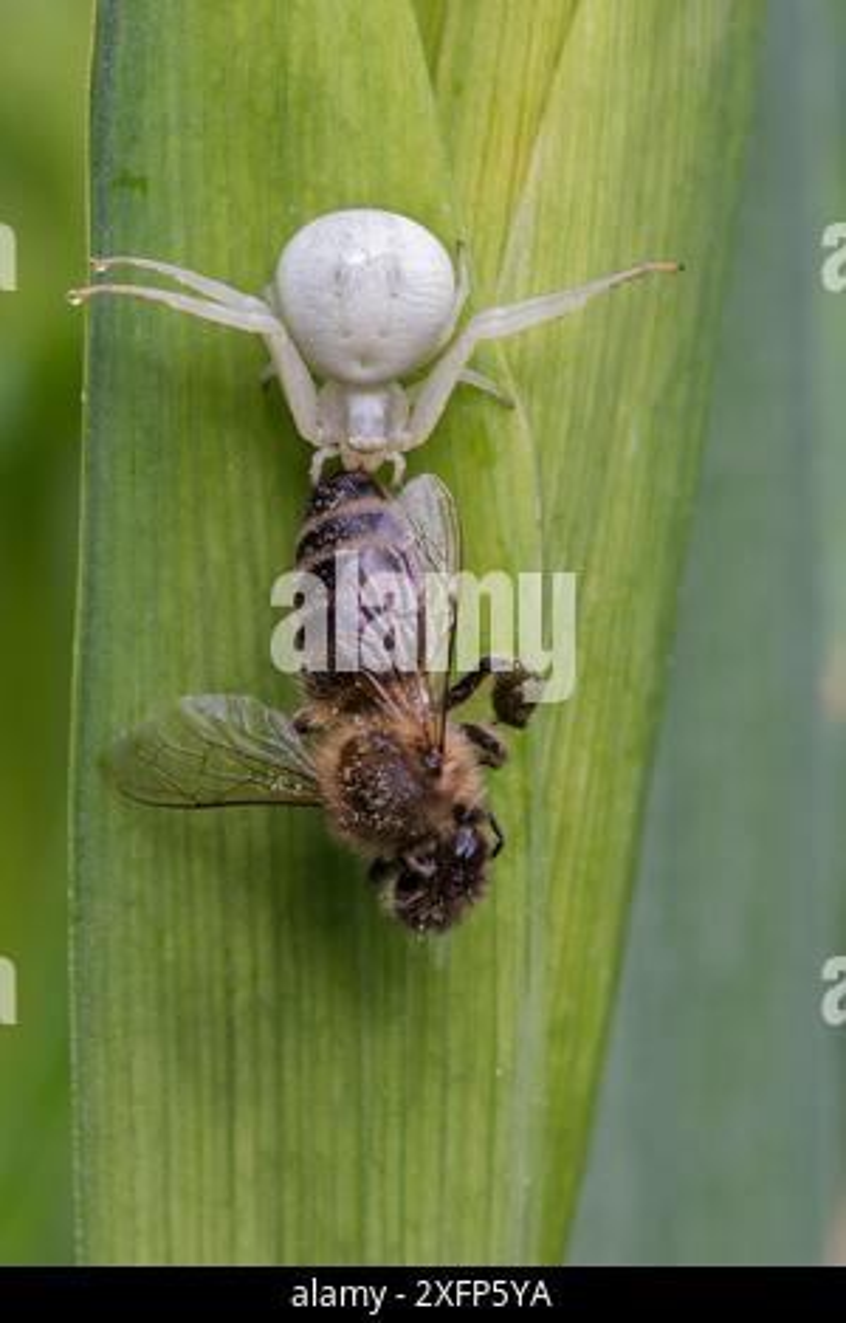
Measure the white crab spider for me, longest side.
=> 18mm
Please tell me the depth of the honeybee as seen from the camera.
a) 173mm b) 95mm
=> b
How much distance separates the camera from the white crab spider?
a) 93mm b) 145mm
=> a
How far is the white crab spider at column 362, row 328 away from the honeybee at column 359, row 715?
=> 12mm
